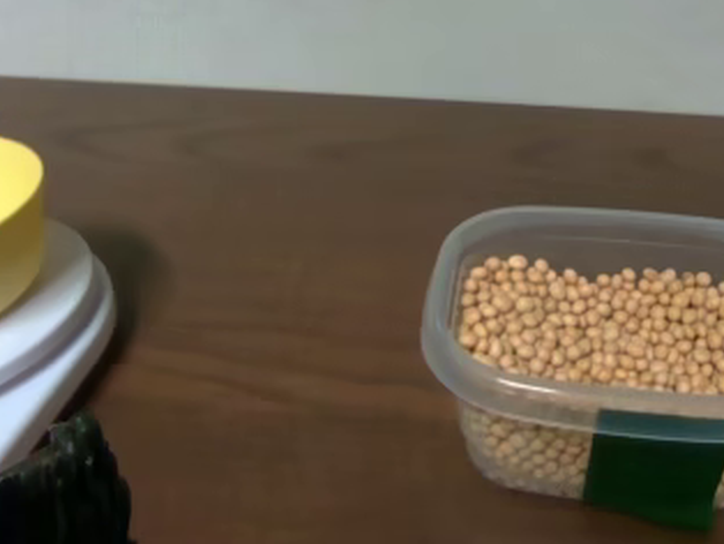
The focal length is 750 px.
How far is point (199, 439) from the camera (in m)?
0.309
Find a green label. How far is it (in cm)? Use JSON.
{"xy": [653, 478], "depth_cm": 26.1}
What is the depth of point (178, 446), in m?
0.307
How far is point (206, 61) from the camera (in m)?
0.613
